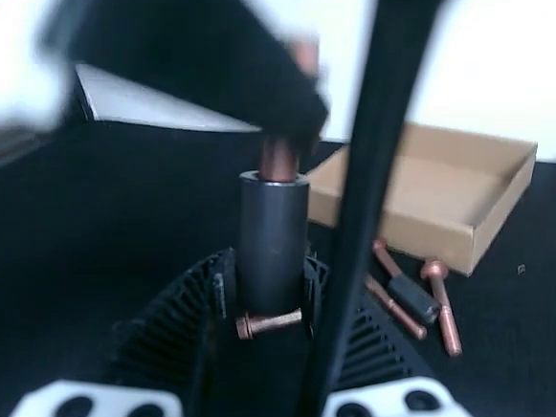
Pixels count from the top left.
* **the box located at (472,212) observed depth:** 353 millimeters
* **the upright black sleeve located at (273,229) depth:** 114 millimeters
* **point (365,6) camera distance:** 415 millimeters
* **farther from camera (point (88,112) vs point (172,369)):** point (88,112)
